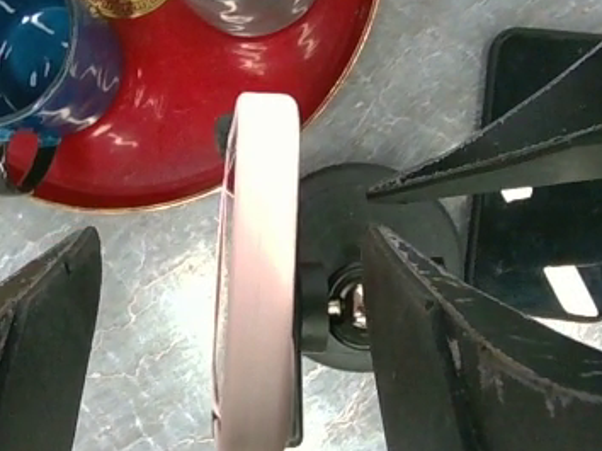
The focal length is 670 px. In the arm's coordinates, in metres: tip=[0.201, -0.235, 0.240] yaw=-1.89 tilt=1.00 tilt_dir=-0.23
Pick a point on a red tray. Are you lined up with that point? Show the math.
Red tray: at (150, 154)
Where the gripper would land if lowered straight down: (230, 244)
Gap right in the image ≈ -0.081 m
Gap up in the image ≈ 0.050 m
Image right, in the arm's axes = (cos(yaw), sin(yaw)) = (cos(-1.89), sin(-1.89)) = (-0.314, -0.949)
Image up, in the arm's axes = (-sin(yaw), cos(yaw)) = (0.949, -0.314)
Move = gap right × image right + gap up × image up = -0.081 × (-0.314, -0.949) + 0.050 × (0.949, -0.314) = (0.073, 0.061) m
Target = tip + move = (0.201, -0.235) + (0.073, 0.061) = (0.274, -0.174) m
Length of the move = √(0.073² + 0.061²) = 0.095 m
Lined up (within 0.02 m)? 0.095 ≥ 0.02, so no
